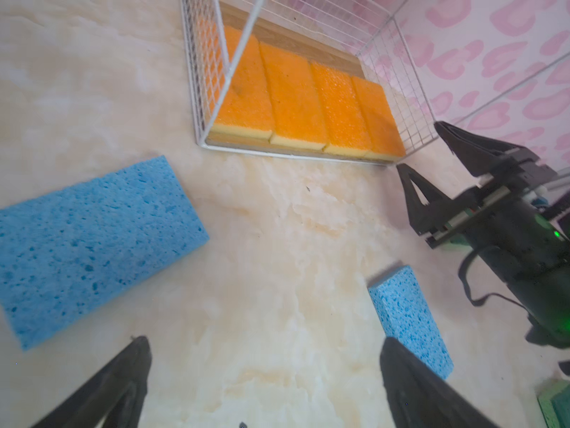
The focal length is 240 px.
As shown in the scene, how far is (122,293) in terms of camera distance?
0.15 meters

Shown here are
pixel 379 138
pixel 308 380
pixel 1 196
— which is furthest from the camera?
pixel 379 138

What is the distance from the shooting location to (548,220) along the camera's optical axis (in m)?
0.23

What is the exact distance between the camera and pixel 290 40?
342mm

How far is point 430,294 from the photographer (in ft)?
1.14

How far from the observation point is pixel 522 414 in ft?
1.22

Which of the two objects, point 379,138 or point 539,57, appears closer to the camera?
point 379,138

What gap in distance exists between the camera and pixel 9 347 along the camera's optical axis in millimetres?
122

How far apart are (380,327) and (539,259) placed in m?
0.15

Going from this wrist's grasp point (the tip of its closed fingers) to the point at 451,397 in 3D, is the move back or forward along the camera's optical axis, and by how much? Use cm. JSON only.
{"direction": "back", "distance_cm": 2.6}

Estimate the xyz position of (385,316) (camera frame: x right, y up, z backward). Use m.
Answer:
(0.109, -0.105, -0.275)

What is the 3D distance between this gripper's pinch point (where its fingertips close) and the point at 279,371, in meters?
0.13

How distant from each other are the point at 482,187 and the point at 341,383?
0.725ft

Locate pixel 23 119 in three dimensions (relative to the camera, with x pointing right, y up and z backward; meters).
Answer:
(-0.190, 0.064, -0.156)

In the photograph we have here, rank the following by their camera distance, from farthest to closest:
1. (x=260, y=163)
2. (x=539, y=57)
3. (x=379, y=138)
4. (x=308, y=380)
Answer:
1. (x=539, y=57)
2. (x=379, y=138)
3. (x=260, y=163)
4. (x=308, y=380)

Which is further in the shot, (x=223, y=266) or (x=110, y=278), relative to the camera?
(x=223, y=266)

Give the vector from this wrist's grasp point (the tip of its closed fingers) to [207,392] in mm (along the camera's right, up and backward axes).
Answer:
(-47, -70, -75)

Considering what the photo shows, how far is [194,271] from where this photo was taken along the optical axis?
0.19 metres

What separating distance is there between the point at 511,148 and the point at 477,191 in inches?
2.14

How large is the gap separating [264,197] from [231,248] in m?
0.06

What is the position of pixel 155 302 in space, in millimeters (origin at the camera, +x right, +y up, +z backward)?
(-96, -61, -168)

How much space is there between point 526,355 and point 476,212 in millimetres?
360

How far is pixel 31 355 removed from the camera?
126 millimetres

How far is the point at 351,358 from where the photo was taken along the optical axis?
24.5 cm

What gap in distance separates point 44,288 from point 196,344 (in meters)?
0.10

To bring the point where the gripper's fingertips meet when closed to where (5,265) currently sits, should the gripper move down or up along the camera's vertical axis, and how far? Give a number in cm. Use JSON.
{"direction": "up", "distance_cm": 2.4}

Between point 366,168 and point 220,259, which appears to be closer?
point 220,259
